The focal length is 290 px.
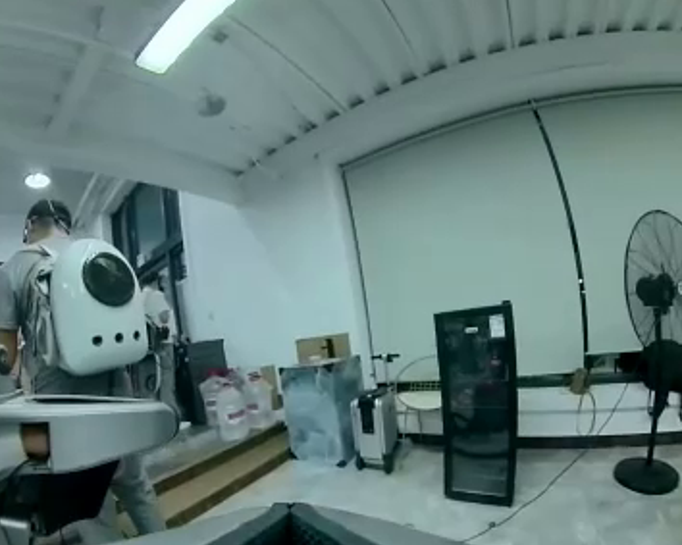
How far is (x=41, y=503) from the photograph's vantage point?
75 millimetres

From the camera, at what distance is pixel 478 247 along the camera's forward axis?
2469mm

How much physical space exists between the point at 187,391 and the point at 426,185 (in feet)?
10.169

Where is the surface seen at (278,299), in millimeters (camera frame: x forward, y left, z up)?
(3099, 671, -276)

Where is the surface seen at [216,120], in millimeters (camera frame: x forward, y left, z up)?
(2508, 1055, 1442)

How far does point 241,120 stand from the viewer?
8.605ft

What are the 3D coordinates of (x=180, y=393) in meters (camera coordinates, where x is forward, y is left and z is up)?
(2.620, 1.741, -1.246)

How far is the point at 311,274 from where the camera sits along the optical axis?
9.638 ft

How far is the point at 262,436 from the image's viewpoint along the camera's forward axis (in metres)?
2.348

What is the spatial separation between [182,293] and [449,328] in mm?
4406

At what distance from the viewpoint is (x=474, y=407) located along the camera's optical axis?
4.513ft

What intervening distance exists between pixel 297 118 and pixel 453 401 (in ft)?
9.034

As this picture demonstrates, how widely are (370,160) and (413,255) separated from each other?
41.56 inches

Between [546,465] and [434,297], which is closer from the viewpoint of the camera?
[546,465]

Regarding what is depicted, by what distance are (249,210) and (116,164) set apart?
60.77 inches

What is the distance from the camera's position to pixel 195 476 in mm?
1609

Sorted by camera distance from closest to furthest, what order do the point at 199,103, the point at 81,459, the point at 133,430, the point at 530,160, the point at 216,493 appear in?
1. the point at 81,459
2. the point at 133,430
3. the point at 216,493
4. the point at 199,103
5. the point at 530,160

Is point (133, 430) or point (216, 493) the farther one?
point (216, 493)

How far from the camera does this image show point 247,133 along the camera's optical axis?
2.832 m

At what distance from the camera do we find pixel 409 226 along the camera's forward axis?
9.106 feet

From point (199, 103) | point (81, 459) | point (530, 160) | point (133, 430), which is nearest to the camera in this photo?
point (81, 459)

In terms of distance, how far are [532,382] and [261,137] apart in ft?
10.987

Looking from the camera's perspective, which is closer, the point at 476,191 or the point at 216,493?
the point at 216,493
